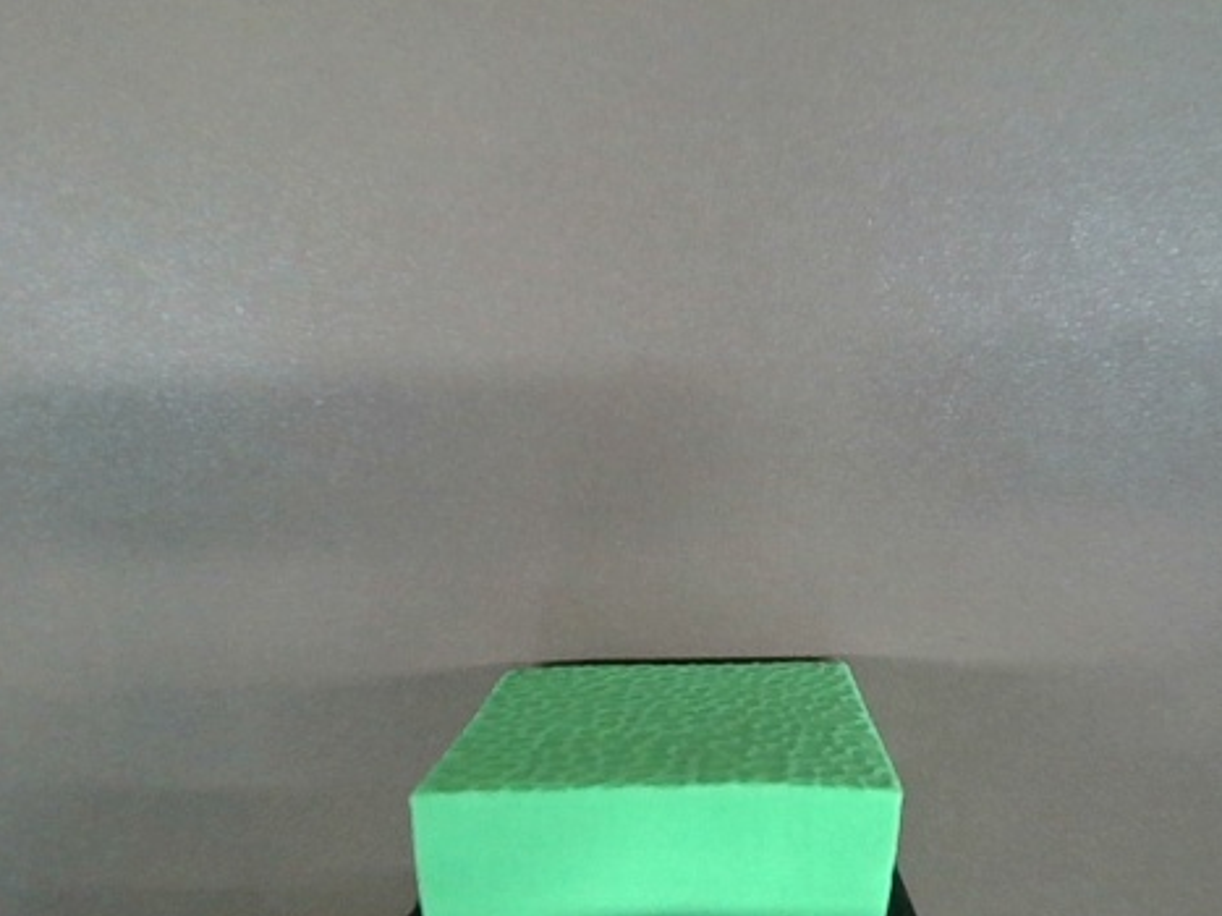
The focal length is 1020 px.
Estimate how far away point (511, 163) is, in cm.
17.4
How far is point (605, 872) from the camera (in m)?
0.123
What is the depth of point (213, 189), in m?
0.175
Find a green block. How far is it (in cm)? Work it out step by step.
Location: (658, 846)
Opposite edges: (422, 905), (885, 905)
Span in the image = 885 - 422 = 463 px
True span ≈ 5.7 cm
Depth = focal length * true span / span in the image = 1020 * 5.7 / 463 = 12.6 cm
